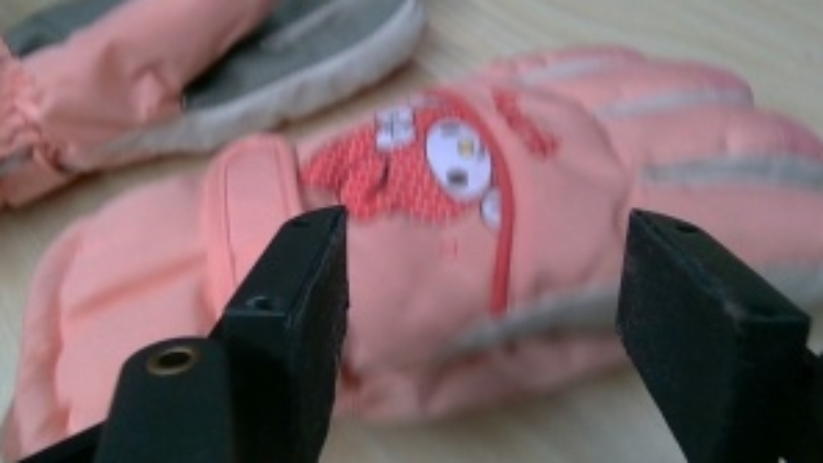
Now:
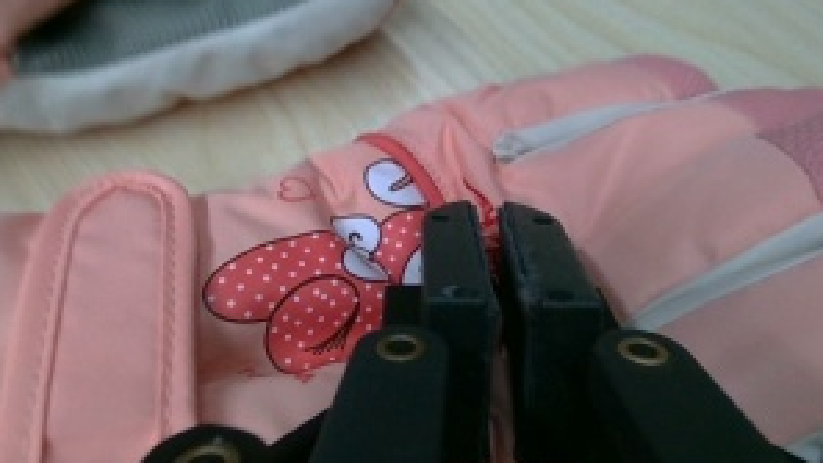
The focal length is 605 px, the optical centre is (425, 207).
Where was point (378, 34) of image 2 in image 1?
[412, 62]
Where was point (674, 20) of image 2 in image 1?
[621, 23]
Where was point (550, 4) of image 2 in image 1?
[531, 25]
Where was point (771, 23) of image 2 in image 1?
[692, 15]
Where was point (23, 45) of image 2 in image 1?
[187, 93]
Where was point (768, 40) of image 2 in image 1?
[691, 26]
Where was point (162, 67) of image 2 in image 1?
[274, 96]
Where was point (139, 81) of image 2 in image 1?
[260, 107]
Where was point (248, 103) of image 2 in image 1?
[329, 118]
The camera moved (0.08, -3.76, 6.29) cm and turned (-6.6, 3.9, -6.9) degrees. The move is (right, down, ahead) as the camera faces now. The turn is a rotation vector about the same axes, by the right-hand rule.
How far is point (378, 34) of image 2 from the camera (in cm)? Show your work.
In image 1: (412, 62)
Lens distortion: small
Without the rotation = (412, 62) rotated by (6.6, -3.9, 6.9) degrees = (392, -18)
Disparity in y = -18 - 34 = -52 px
Pixels from centre = -18 - 207 = -225 px
Depth = (focal length * move down - pixels from centre * move ahead) / disparity = (605 * (-3.76) - (-225) * 6.29) / (-52) = (-2274.8 - (-1415.25)) / (-52) = -859.55 / (-52) = 16.5 cm
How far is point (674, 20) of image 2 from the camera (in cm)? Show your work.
In image 1: (621, 23)
Lens distortion: small
Without the rotation = (621, 23) rotated by (6.6, -3.9, 6.9) degrees = (608, -28)
Disparity in x = 608 - 674 = -66 px
Pixels from centre = 608 - 425 = 183 px
Depth = (focal length * move right - pixels from centre * move ahead) / disparity = (605 * 0.08 - 183 * 6.29) / (-66) = (48.4 - 1151.07) / (-66) = -1102.67 / (-66) = 16.7 cm
